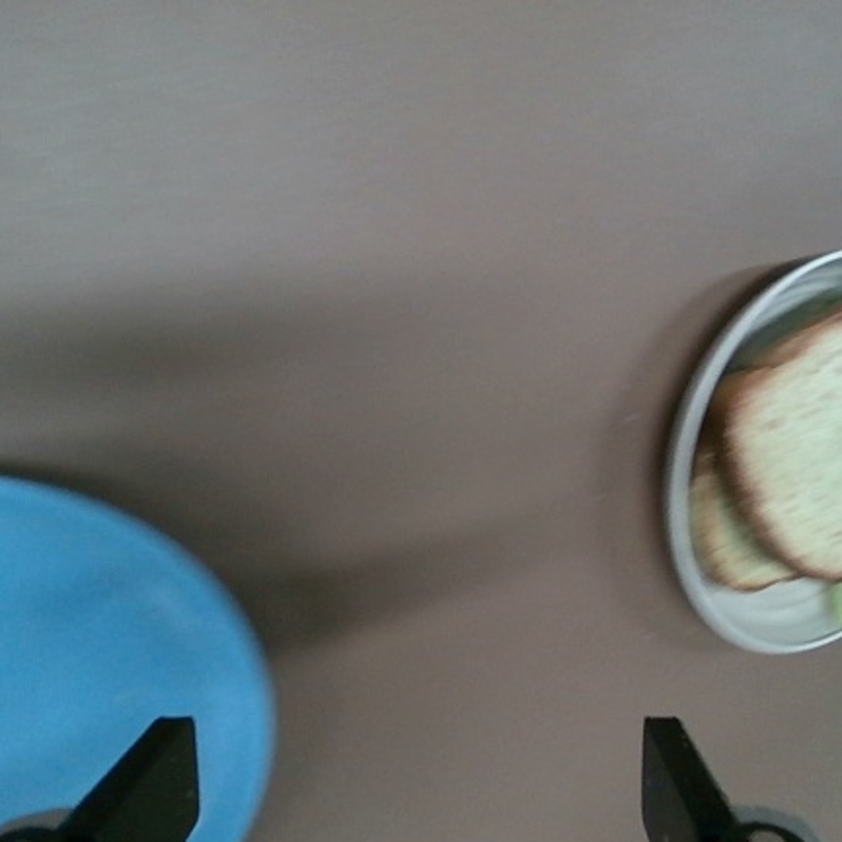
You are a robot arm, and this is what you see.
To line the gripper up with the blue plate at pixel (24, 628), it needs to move 13.6 centimeters to the left.
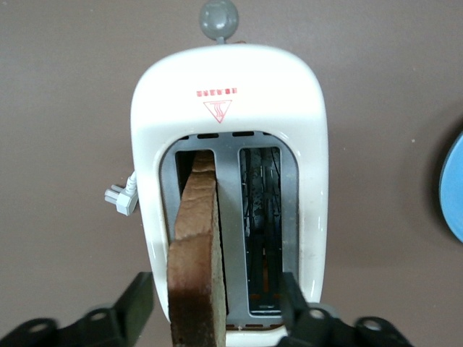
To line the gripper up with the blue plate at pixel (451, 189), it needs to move 25.8 centimeters to the right.
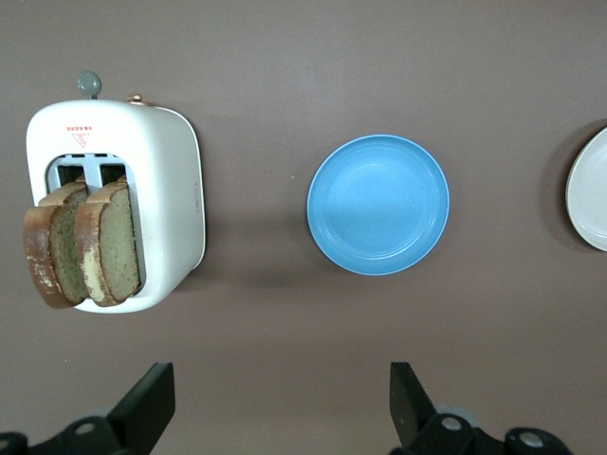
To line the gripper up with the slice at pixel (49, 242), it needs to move 20.4 centimeters to the left.
